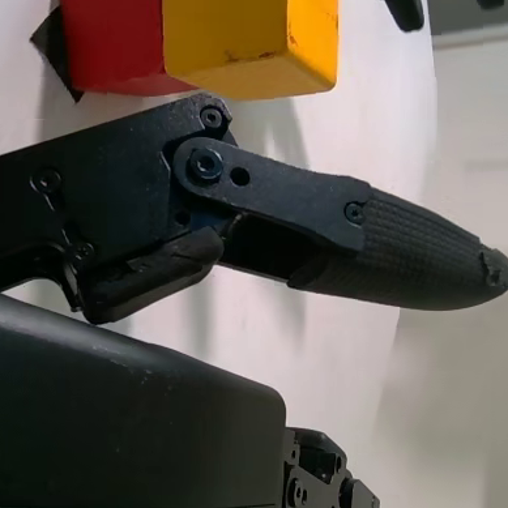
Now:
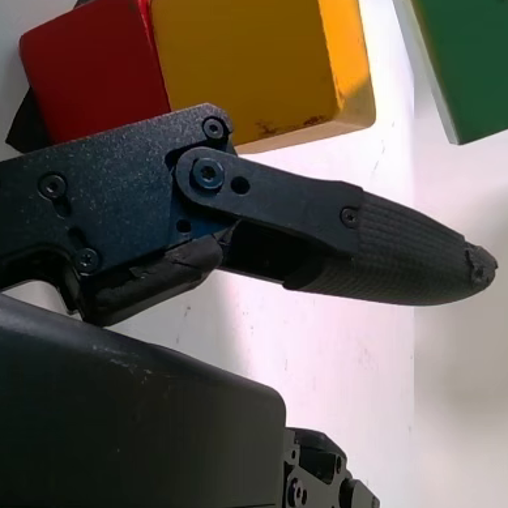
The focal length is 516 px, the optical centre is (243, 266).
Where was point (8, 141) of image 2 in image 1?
[32, 40]
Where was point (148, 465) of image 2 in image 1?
on the gripper
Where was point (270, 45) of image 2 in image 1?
out of view
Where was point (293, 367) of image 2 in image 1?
[251, 332]
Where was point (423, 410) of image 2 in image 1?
[390, 444]
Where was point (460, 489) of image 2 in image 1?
out of view
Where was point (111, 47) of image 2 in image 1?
out of view
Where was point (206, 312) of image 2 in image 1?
hidden
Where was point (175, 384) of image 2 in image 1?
on the gripper
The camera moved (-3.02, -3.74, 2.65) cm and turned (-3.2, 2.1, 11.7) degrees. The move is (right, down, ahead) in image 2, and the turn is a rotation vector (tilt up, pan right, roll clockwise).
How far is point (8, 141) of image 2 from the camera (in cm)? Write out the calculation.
Match in image 1: (32, 40)
Lens distortion: small
Corrected for the turn = (32, 40) rotated by (3.2, -2.1, -11.7) degrees = (-42, 53)
Parallax in y = 53 - 141 = -88 px
Pixels from centre = 53 - 266 = -213 px
Depth = (focal length * move down - pixels from centre * move ahead) / parallax = (516 * (-3.74) - (-213) * 2.65) / (-88) = (-1929.84 - (-564.45)) / (-88) = -1365.39 / (-88) = 15.5 cm
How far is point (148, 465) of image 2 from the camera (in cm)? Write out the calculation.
Match in image 1: it moves with the camera, so can't triangulate
Estimated depth: about 6.7 cm
